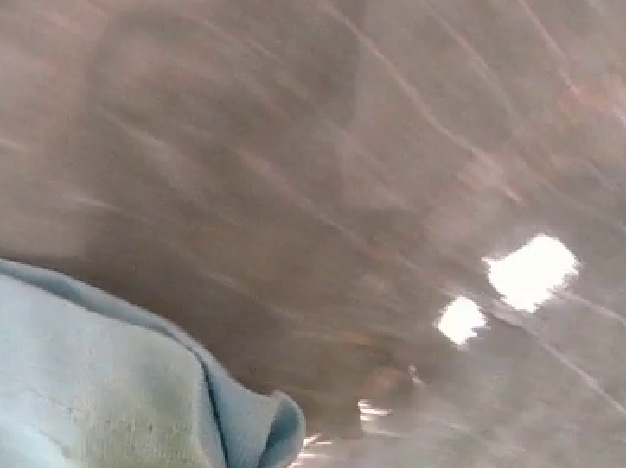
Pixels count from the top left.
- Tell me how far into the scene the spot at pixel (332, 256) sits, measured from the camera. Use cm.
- 9.8 cm
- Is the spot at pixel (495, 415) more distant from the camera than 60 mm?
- Yep
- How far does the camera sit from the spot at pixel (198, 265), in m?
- 0.097 m
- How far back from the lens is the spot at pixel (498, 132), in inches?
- 3.8 in
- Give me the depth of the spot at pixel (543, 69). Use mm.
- 95 mm
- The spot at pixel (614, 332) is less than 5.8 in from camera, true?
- Yep
